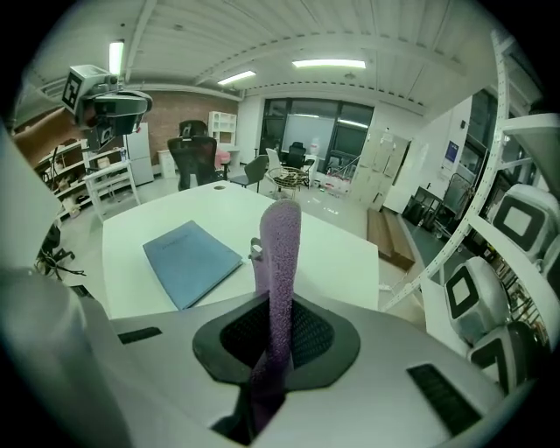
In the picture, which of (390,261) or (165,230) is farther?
(390,261)

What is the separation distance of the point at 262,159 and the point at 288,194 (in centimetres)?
99.8

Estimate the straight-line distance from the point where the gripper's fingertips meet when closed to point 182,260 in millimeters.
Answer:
235

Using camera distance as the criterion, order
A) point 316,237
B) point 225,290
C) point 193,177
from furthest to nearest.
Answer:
point 193,177, point 316,237, point 225,290

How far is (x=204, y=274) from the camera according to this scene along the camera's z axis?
0.220 metres

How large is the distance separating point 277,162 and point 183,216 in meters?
1.859

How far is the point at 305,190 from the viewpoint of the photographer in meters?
3.299

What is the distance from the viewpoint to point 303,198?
2811 mm

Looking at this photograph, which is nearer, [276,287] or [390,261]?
[276,287]

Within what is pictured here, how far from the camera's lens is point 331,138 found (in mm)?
3172

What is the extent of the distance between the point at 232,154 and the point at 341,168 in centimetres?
373.6

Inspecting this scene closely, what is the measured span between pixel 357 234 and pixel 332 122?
3201 mm

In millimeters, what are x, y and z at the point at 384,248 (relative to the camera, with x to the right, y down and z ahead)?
(1476, 316, 1586)

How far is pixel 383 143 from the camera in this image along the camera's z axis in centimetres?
215.5

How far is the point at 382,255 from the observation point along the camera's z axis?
151.1cm

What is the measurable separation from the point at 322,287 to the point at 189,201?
536 mm

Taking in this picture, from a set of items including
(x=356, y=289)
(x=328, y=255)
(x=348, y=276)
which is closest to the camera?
(x=356, y=289)

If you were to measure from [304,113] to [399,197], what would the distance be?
3487 mm

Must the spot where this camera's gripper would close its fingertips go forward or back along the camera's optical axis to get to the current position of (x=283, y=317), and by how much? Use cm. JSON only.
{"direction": "back", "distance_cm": 2.0}

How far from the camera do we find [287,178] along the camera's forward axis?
1939 millimetres

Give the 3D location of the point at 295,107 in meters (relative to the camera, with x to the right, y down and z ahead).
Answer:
(0.443, -3.706, 3.275)

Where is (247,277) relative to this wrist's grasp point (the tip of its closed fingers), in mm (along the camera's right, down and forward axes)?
(-60, 50, 140)

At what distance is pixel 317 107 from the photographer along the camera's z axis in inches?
116.56

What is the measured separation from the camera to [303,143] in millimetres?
3531

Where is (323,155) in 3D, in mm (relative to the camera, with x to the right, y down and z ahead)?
(1241, -2079, 3507)

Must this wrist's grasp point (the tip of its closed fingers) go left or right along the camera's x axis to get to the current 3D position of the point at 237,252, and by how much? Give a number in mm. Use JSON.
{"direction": "left", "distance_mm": 95}

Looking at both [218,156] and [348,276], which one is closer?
[348,276]
